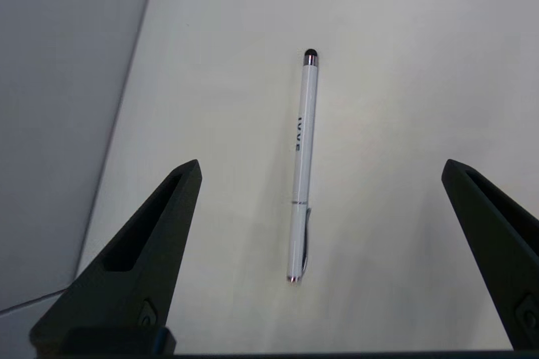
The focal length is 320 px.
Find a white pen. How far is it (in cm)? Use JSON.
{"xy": [304, 150], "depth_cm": 19.5}
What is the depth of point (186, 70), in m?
0.219
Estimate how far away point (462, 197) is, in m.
0.107
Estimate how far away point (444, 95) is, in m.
0.182
